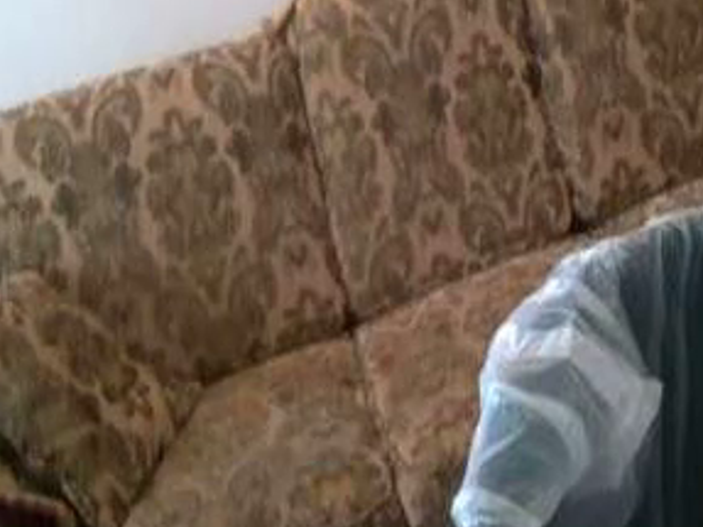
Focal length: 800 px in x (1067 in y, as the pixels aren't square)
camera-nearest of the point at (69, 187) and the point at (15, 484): point at (15, 484)
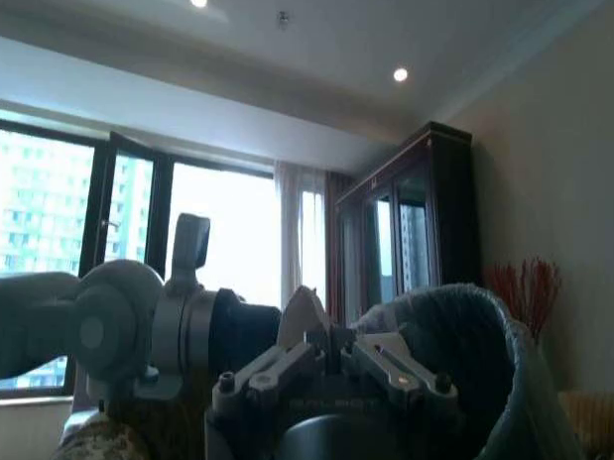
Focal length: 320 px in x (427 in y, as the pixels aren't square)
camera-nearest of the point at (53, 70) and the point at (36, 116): point at (53, 70)
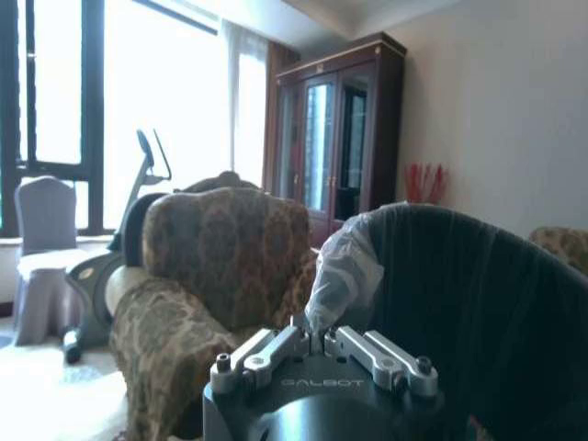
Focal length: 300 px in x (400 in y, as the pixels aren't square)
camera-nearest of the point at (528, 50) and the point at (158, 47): point at (528, 50)
